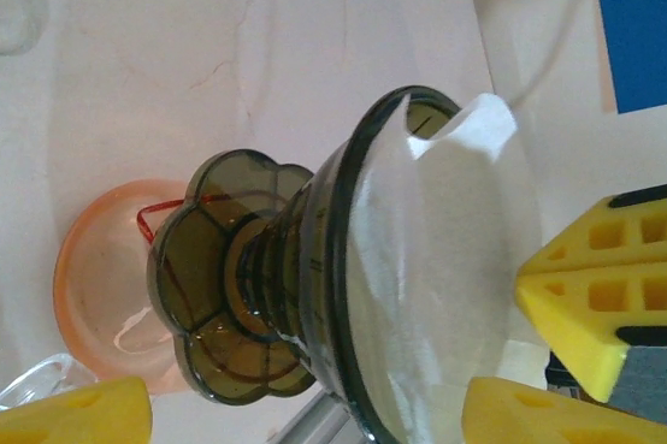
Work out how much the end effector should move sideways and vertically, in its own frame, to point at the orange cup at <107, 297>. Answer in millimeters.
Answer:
94mm to the left and 57mm down
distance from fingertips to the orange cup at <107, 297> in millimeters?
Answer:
161mm
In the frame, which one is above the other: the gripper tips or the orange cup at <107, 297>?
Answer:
The orange cup at <107, 297>
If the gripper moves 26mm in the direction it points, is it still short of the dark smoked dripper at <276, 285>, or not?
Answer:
Yes
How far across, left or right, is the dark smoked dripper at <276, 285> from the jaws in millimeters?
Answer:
9mm to the left
